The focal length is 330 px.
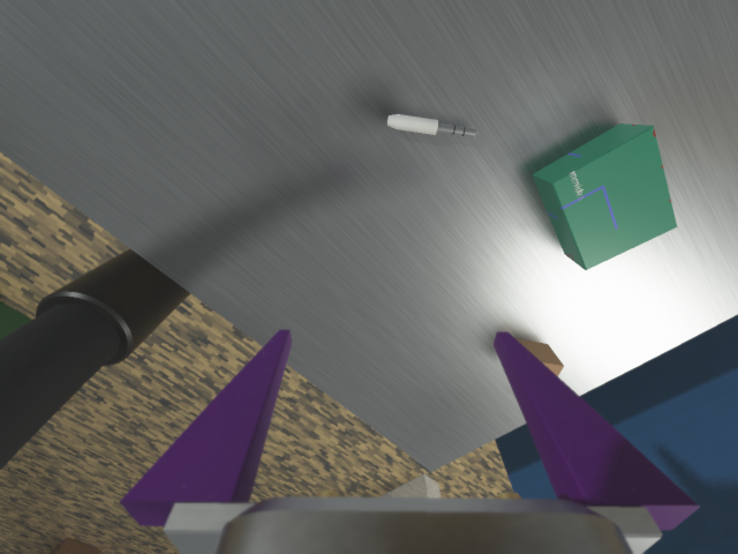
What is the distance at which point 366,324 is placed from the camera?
1.096 feet

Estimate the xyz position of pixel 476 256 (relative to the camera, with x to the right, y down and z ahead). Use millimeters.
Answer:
(98, -18, 297)

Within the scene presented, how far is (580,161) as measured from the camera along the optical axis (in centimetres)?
23.5

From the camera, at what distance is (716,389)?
1.739 feet

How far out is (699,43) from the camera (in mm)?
223

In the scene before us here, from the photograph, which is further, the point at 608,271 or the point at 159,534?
the point at 159,534

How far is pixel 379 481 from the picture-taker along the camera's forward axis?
1765 mm

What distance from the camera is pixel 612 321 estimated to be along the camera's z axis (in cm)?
32.8

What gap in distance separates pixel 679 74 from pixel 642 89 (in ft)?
0.079

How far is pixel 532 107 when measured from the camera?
242 millimetres

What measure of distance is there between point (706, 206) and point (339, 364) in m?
0.361

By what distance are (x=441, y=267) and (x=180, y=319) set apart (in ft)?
4.247

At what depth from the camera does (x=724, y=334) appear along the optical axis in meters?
0.572

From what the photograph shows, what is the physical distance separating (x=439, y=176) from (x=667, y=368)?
2.108 ft

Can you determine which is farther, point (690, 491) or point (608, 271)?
point (690, 491)

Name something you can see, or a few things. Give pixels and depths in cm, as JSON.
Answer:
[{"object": "box", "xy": [608, 195], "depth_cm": 23.6}, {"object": "plug", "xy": [427, 126], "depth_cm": 23.9}]

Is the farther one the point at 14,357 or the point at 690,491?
the point at 690,491

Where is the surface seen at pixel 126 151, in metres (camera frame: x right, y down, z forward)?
(-0.194, -0.100, 0.260)
